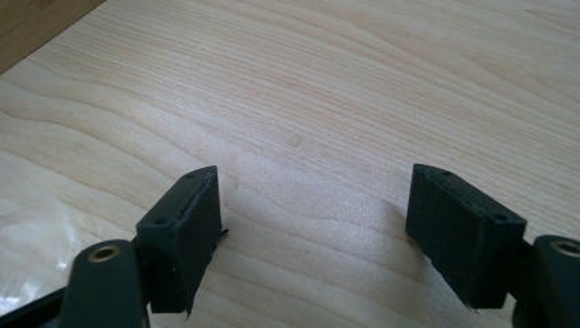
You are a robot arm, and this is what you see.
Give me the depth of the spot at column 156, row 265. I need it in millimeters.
From the lens, the spot at column 156, row 265 is about 61 mm away.
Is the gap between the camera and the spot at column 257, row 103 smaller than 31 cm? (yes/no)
Yes
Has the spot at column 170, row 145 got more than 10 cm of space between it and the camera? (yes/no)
Yes
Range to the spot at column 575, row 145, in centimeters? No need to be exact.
The spot at column 575, row 145 is at a depth of 12 cm.
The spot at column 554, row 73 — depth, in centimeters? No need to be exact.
The range from the camera to the spot at column 554, row 73 is 14 cm.
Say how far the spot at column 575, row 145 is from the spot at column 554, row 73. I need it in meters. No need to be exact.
From the spot at column 575, row 145 to the spot at column 554, row 73 it is 0.04 m.
